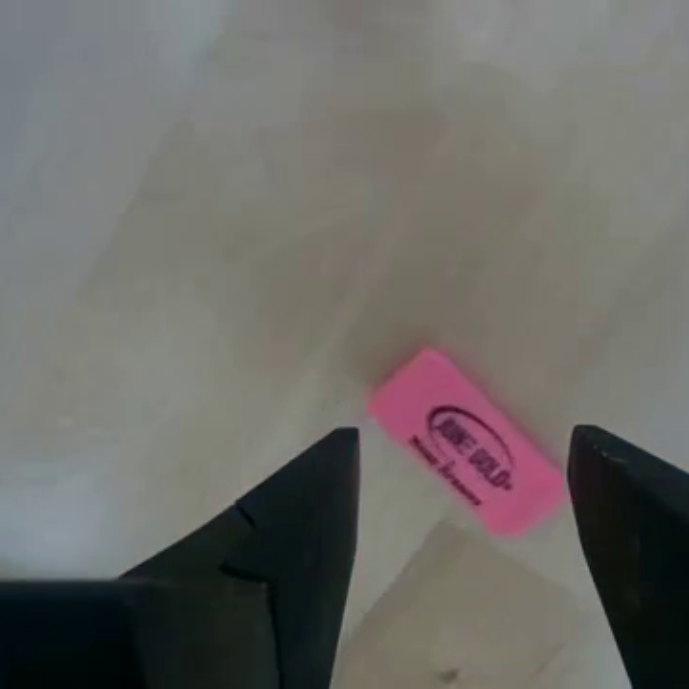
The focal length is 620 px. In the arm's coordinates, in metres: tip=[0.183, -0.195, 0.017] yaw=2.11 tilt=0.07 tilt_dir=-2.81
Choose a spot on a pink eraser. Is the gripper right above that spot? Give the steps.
Pink eraser: pixel (466, 466)
Spot straight below the gripper: (446, 411)
Error right in the picture ≈ 0.004 m
Error up in the picture ≈ -0.012 m
Picture right, in the arm's axes = (cos(yaw), sin(yaw)) = (cos(2.11), sin(2.11)) = (-0.513, 0.858)
Picture up, in the arm's axes = (-sin(yaw), cos(yaw)) = (-0.858, -0.513)
Move = error right × picture right + error up × picture up = 0.004 × (-0.513, 0.858) + (-0.012) × (-0.858, -0.513) = (0.008, 0.010) m
New position = tip + move = (0.183, -0.195) + (0.008, 0.010) = (0.191, -0.185) m
Length of the move = √(0.008² + 0.010²) = 0.013 m
Lined up (within 0.02 m)? 0.013 < 0.02, so yes
